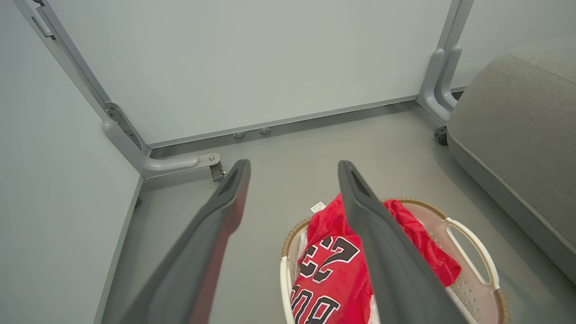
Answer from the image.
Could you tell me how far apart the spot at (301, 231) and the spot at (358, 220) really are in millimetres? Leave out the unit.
321
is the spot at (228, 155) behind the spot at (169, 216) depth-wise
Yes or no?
Yes.
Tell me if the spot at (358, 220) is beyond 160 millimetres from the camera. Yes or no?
No.
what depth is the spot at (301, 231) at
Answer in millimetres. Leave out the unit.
382
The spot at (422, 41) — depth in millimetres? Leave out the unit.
638
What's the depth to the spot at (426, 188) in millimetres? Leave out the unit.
585
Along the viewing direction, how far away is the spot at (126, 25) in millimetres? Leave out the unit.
463
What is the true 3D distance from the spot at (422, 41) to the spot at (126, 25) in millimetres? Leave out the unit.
771
